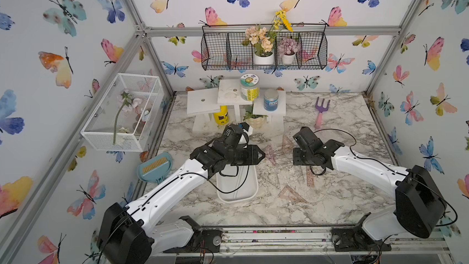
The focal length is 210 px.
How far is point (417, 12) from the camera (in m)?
0.871
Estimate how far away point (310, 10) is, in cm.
91.1
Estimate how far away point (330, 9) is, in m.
0.912
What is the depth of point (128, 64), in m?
0.830
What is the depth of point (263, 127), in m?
1.057
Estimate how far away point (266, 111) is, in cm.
93.9
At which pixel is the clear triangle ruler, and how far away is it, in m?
(273, 178), 0.909 m
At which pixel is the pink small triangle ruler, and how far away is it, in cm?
(298, 198), 85.7 cm
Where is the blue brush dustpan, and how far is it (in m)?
(153, 170), 0.920 m
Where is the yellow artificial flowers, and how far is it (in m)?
(281, 13), 0.830 m
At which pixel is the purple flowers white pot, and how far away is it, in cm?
(288, 47), 90.9 cm
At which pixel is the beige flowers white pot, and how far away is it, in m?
(262, 39), 0.821 m
